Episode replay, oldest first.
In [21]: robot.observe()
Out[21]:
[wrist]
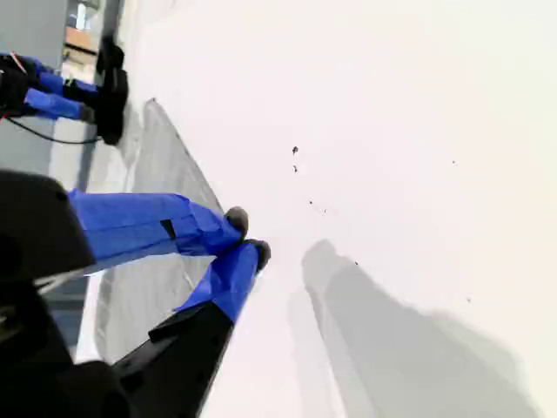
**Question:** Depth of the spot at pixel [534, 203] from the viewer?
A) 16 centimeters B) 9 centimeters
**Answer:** B)

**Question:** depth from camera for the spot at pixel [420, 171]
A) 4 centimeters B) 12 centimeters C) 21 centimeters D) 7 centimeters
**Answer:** B)

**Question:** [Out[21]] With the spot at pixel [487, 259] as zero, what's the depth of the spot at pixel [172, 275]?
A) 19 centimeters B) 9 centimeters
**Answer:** A)

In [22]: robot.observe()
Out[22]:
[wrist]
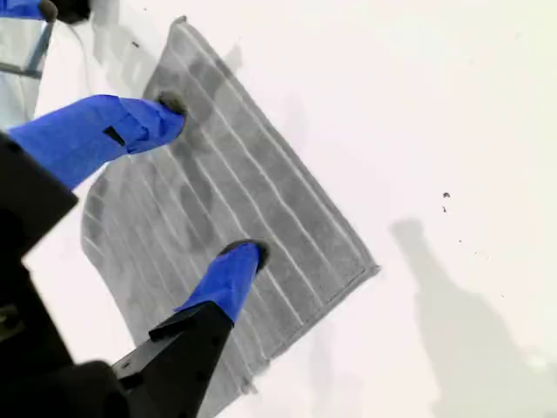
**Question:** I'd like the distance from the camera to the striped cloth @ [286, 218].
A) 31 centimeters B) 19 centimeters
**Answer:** A)

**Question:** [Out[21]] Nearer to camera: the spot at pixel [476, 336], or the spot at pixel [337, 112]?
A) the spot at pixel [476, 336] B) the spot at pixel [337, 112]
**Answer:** A)

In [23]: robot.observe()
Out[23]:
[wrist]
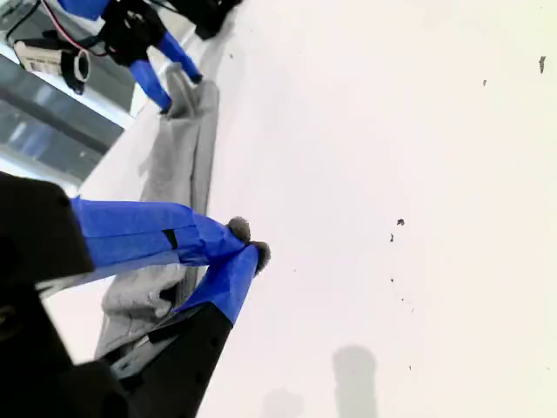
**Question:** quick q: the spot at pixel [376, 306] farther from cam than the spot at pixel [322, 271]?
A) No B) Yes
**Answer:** A)

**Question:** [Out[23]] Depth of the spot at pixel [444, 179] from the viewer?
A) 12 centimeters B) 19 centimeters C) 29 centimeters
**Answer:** B)

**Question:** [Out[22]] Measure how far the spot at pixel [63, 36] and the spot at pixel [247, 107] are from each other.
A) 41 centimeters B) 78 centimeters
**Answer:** A)

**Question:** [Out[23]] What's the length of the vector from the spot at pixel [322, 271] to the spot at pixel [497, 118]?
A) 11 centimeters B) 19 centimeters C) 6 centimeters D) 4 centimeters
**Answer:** A)

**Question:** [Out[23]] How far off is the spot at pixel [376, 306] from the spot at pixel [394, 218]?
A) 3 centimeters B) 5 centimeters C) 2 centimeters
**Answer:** B)

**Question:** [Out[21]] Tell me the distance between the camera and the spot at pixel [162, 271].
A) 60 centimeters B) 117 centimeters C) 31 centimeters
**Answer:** C)

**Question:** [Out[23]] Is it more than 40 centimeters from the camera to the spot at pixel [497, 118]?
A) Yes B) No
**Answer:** B)

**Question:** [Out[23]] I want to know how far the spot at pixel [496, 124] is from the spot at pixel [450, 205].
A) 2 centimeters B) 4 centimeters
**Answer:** B)

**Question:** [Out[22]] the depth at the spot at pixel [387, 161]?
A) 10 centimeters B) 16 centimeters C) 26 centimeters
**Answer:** C)

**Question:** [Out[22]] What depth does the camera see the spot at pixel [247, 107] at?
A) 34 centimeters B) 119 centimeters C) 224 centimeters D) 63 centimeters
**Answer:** A)

